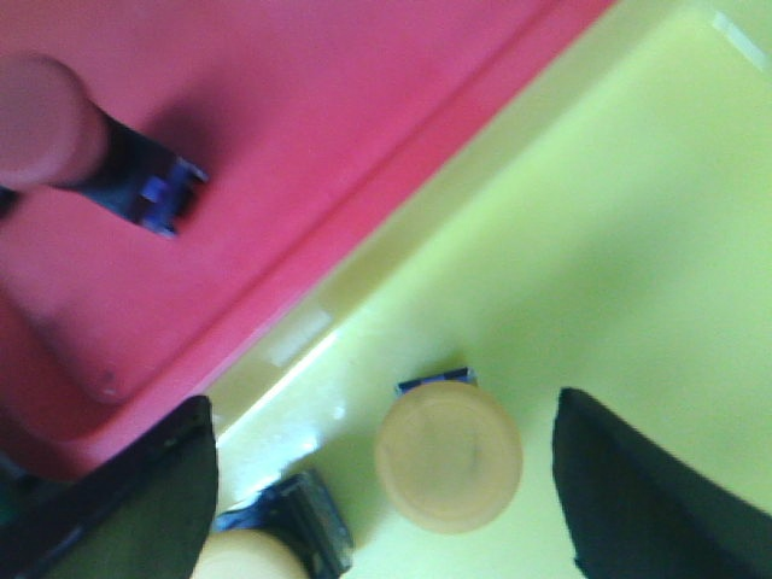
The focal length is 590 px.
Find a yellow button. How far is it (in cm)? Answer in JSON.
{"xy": [449, 452], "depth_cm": 15.2}
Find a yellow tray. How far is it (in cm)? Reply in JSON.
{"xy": [588, 252], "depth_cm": 22.9}
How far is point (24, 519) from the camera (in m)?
0.074
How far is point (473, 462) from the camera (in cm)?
15.1
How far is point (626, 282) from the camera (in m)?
0.225
